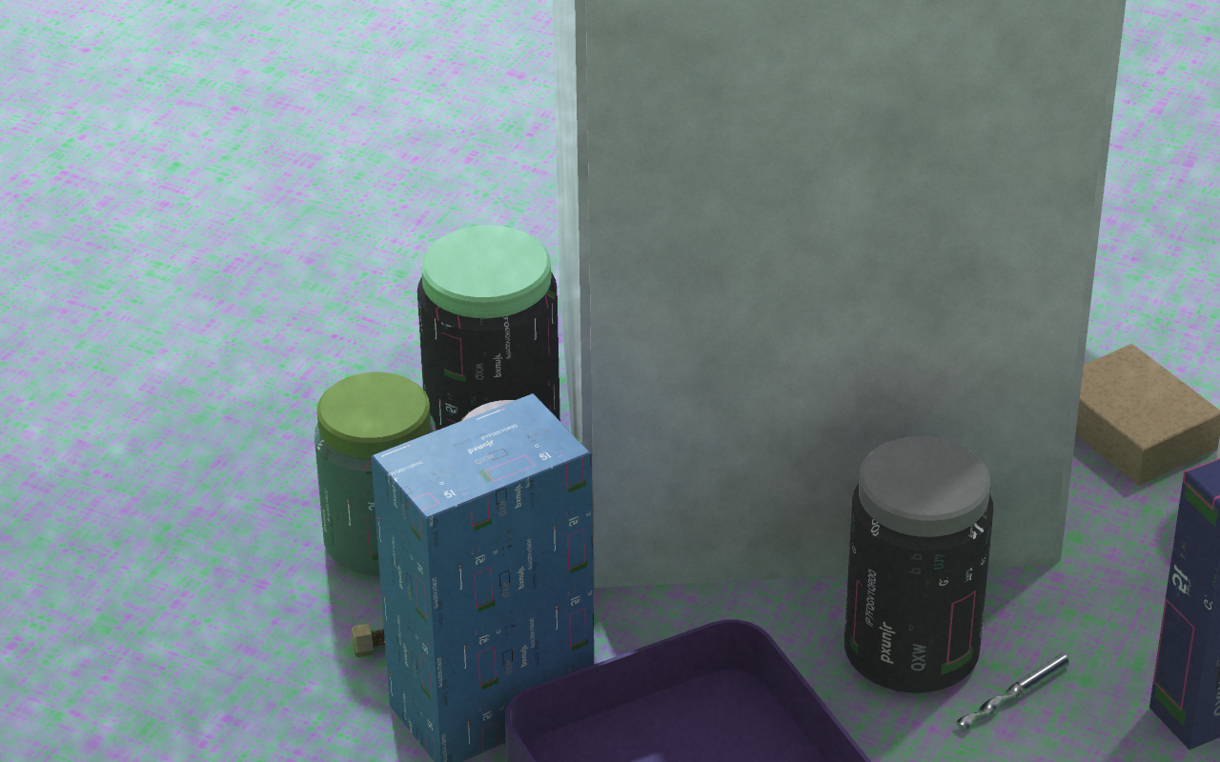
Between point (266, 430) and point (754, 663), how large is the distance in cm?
36.0

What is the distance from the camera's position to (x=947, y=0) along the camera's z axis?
1446 millimetres

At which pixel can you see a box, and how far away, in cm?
(1143, 415), 174.3 cm

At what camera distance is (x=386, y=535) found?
1508 mm

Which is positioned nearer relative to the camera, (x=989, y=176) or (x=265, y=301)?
(x=989, y=176)

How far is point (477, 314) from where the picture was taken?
1.67 m

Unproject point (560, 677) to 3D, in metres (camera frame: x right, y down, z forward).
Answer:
(-0.026, 0.157, 1.559)

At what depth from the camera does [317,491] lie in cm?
173.8

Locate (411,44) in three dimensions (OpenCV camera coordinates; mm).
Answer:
(-143, -243, 2127)

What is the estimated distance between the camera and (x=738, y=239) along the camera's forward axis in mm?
1527

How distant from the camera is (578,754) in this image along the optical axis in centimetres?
156.3

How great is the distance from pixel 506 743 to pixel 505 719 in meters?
0.02

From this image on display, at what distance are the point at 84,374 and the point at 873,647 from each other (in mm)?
546

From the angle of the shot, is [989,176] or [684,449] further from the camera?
[684,449]

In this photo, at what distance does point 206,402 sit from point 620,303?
364mm

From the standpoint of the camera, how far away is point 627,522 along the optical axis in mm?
1642

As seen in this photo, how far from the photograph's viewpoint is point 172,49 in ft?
6.97

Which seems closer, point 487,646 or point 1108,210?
point 487,646
